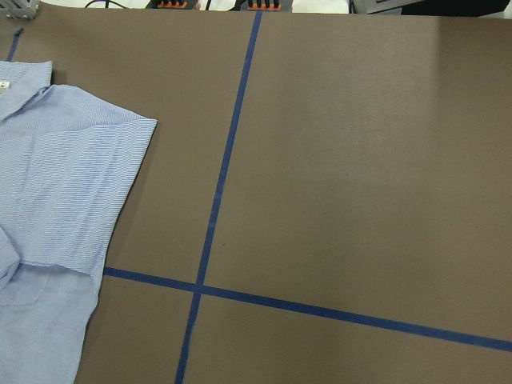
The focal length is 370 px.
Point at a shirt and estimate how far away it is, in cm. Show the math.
Location: (74, 148)
Edge pixels: (77, 365), (78, 88)
Span in the image = √((78 − 77)² + (365 − 88)²) = 277 px
Actual span ≈ 38.3 cm
Depth = focal length × actual span ÷ span in the image = 370 × 38.3 ÷ 277 = 51.2 cm
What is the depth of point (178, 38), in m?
0.553
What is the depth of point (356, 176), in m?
0.450
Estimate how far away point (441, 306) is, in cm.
39.5
